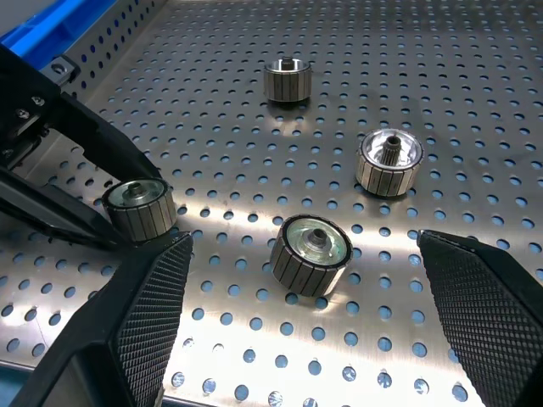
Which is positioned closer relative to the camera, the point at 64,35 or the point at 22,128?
the point at 22,128

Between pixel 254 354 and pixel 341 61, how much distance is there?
27.2 cm

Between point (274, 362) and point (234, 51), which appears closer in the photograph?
point (274, 362)

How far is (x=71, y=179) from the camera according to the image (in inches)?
9.85

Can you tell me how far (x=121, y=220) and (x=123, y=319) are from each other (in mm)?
134

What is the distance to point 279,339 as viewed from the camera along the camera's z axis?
17.0 centimetres

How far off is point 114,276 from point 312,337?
12.4 cm

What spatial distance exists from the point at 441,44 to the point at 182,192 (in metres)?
0.288

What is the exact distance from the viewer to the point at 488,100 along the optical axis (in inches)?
10.72

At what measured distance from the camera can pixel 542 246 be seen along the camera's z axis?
19.3cm

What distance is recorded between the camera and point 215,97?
11.74 inches

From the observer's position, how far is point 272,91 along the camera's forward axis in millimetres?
271

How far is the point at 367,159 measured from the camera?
21.0 cm

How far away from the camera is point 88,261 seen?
0.204 m

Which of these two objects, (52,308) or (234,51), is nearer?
(52,308)

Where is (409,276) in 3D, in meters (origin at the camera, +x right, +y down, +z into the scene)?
(0.080, 0.041, 0.186)

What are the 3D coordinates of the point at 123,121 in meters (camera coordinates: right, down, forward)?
(-0.122, -0.070, 0.288)

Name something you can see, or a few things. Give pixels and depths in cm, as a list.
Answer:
- steel tray (475, 102): 27.1 cm
